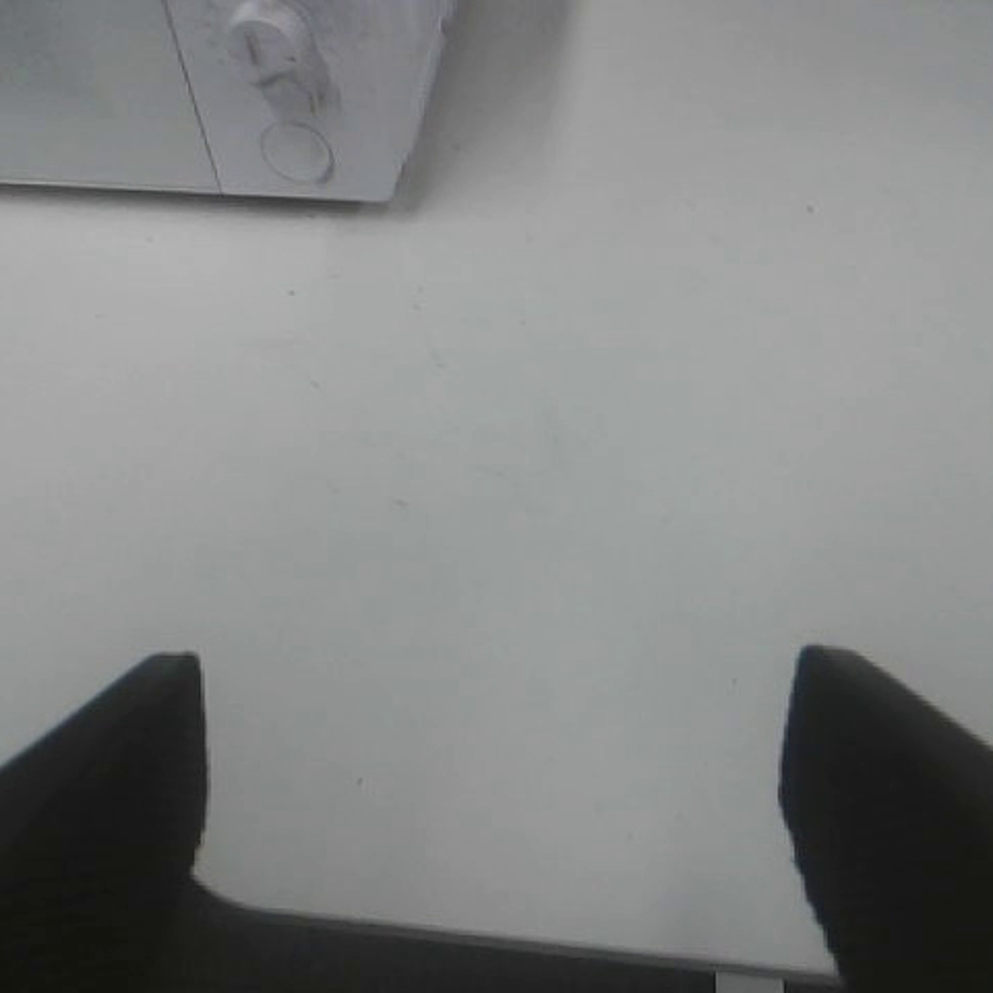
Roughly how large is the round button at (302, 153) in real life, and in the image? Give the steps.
True size ≈ 3.5 cm
Endpoints: (263, 153), (332, 153)
Size in the image = 332 - 263 = 69 px
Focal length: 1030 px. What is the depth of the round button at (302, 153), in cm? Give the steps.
Distance from the camera = focal length * true size / size in the image = 1030 * 3.5 / 69 = 52.2 cm
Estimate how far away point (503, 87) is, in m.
0.628
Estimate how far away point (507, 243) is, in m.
0.541
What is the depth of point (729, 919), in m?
0.330
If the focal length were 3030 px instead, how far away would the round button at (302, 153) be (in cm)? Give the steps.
Distance from the camera = focal length * true size / size in the image = 3030 * 3.5 / 69 = 153.7 cm
